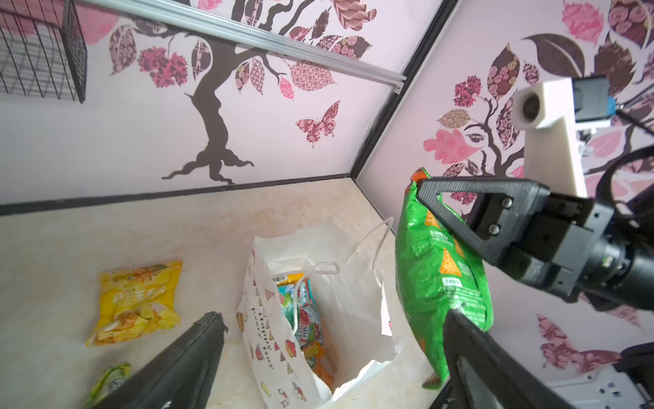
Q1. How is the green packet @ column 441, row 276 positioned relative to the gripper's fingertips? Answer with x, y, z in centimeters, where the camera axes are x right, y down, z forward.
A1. (7.6, 0.1, 6.1)

